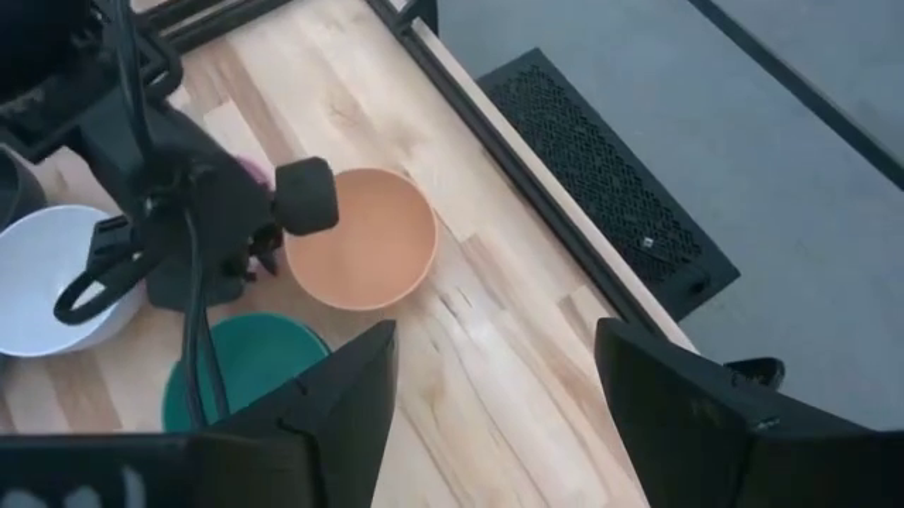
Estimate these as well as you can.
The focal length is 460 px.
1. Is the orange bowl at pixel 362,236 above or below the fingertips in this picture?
above
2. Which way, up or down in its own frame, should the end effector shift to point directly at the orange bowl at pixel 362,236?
down
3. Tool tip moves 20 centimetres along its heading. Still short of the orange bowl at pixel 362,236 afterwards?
yes
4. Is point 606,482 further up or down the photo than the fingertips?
down
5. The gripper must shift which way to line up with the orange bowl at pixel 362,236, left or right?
left
